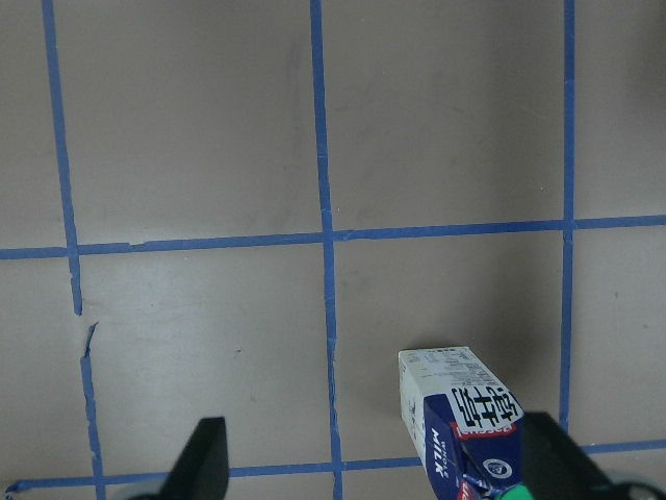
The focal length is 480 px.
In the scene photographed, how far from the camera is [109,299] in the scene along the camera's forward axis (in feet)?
1.550

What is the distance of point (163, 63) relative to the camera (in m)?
0.445

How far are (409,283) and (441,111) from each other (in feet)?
0.550

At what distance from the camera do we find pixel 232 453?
49.6cm

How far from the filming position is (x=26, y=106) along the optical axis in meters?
0.447

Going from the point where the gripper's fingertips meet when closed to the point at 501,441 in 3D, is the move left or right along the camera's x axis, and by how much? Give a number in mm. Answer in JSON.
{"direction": "right", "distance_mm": 103}

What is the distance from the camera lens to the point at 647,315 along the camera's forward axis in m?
0.490

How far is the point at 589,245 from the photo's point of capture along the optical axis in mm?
479

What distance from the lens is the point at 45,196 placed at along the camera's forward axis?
0.458 m

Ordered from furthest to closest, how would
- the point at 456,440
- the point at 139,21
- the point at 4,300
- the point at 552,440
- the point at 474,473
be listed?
the point at 4,300 → the point at 139,21 → the point at 456,440 → the point at 474,473 → the point at 552,440

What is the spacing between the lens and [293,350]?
0.484 m

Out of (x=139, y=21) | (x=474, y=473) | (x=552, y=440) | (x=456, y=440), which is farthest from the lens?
(x=139, y=21)

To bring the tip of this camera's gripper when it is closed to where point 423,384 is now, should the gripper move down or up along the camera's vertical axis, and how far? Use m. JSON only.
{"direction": "down", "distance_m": 0.054}

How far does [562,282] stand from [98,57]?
1.617 ft

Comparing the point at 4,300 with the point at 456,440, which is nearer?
the point at 456,440

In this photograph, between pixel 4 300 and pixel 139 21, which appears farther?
pixel 4 300

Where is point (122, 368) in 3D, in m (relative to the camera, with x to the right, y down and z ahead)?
(-0.212, 0.118, 0.482)

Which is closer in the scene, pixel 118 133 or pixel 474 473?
pixel 474 473

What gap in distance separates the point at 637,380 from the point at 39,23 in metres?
0.679

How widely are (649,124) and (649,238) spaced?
11.1 cm

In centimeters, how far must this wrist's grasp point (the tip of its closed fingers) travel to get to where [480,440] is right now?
21.3

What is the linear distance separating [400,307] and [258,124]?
8.82 inches

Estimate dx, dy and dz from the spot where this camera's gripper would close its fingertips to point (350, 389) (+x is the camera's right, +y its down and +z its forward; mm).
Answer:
(3, 83, 331)

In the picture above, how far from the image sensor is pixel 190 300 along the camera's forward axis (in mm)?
475

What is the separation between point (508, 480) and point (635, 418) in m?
0.292

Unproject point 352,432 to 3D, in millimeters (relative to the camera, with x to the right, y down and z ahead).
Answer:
(18, 188, 497)

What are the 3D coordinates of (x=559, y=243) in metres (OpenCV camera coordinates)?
(0.221, -0.007, 0.478)
